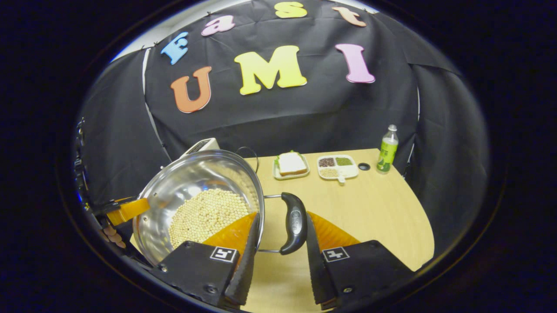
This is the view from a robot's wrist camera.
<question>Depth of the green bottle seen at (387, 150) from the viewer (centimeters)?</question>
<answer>about 38.5 cm</answer>
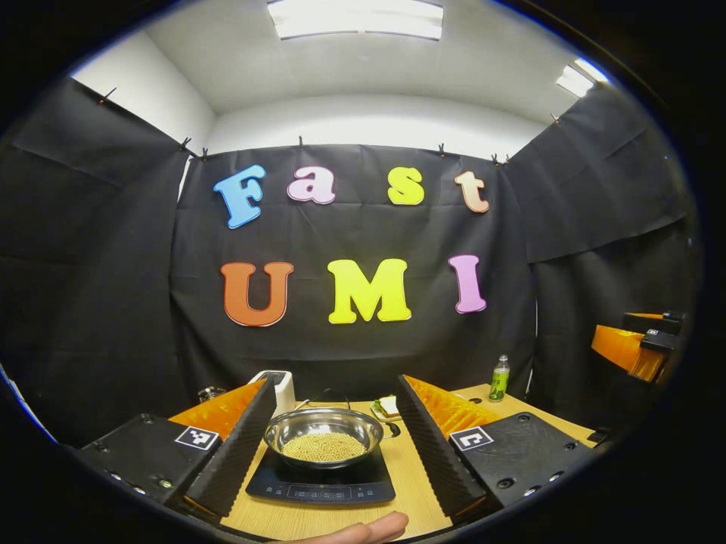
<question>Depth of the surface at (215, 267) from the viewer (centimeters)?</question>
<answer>about 90.7 cm</answer>
